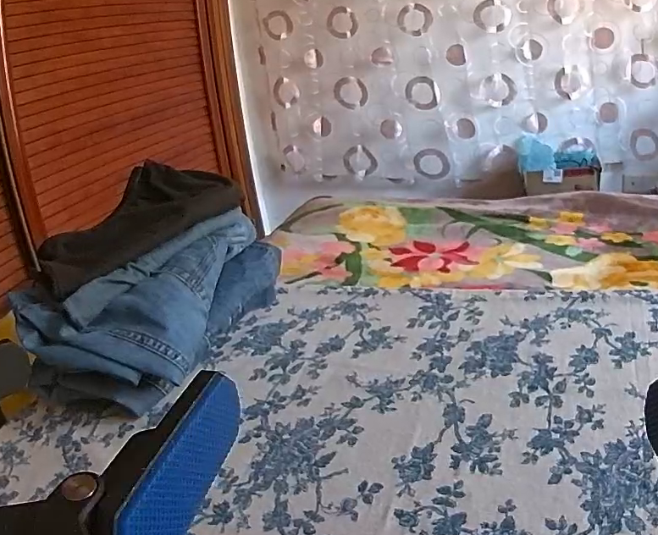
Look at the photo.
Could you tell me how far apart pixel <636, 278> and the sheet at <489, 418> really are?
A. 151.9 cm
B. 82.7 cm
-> B.
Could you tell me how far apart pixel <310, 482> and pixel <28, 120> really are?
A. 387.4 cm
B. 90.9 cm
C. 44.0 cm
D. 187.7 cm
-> B.
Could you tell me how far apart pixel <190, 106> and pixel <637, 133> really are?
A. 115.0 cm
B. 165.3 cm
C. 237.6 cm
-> B.
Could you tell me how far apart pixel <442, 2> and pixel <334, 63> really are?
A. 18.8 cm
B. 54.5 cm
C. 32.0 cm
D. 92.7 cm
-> B.
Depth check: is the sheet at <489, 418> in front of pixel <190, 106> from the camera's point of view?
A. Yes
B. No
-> A.
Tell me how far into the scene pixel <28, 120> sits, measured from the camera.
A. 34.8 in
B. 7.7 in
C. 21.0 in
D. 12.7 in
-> A.
